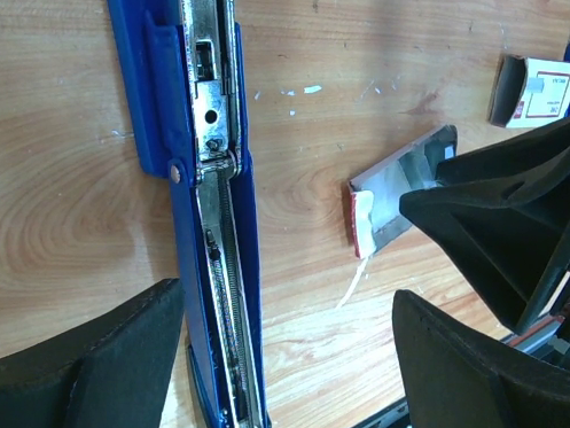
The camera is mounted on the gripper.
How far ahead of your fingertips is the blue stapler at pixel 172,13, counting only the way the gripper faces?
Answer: 1.6 inches.
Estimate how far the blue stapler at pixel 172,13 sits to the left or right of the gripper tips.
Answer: 1.2 inches to the left.
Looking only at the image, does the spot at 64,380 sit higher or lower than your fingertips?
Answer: Lower.
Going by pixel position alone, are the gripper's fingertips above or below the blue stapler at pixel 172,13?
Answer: Below.
